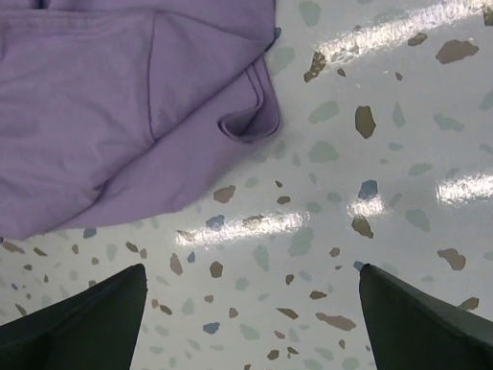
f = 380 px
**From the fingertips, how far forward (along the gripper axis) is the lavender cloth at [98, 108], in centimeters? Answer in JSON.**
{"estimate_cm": 15.8}

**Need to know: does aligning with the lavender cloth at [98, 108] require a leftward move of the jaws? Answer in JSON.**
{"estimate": true}

